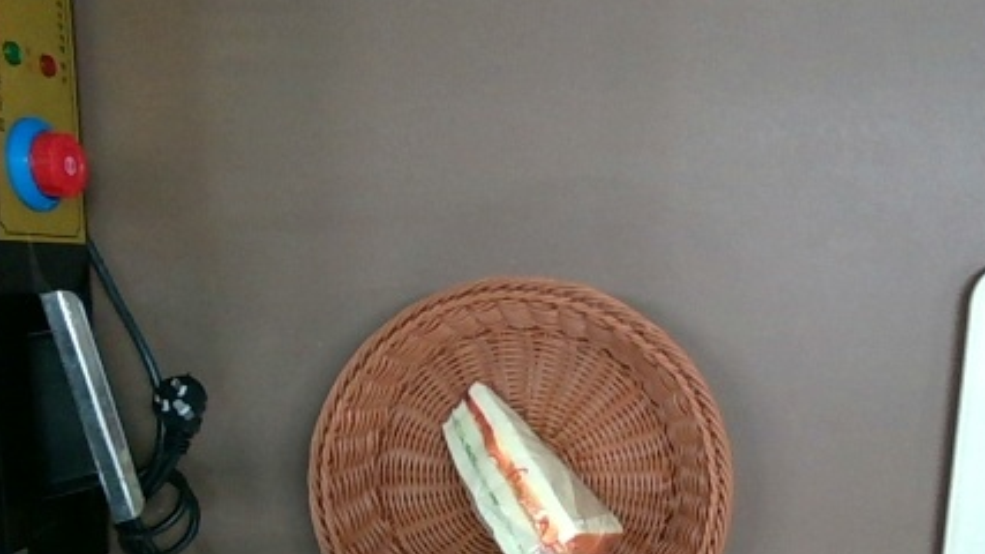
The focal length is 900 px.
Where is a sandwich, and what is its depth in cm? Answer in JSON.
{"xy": [527, 483], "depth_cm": 58.3}
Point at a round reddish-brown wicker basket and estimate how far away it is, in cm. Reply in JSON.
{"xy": [372, 502], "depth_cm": 66.1}
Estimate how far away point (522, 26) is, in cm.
63.5
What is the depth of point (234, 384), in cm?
66.6
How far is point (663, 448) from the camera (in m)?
0.660
